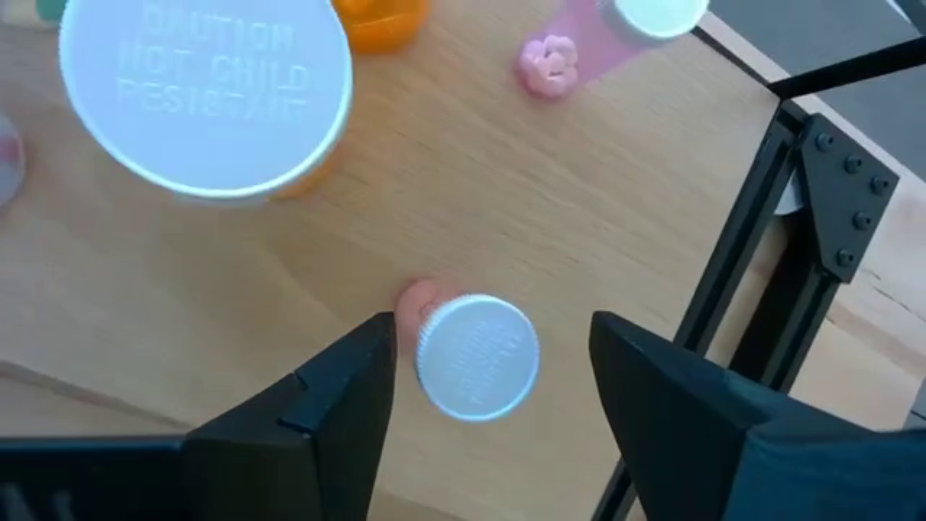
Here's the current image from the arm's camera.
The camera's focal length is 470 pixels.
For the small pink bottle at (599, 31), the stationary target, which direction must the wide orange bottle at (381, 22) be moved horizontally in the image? right
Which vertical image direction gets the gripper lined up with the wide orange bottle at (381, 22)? up
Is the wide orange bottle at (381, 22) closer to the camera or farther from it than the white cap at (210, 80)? farther
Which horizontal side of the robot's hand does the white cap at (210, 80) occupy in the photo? left
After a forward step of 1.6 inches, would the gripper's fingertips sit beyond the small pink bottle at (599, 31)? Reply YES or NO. YES
